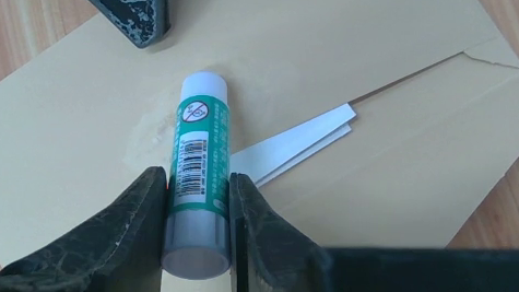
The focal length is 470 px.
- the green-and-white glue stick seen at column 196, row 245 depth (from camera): 0.12 meters
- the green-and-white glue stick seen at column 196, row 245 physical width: 0.02 meters
